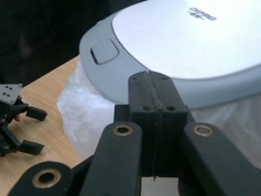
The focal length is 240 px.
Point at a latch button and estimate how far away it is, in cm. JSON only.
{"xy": [103, 50], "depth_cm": 20.8}
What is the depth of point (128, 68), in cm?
17.6
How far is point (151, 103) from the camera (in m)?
0.088
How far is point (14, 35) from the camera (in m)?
1.277
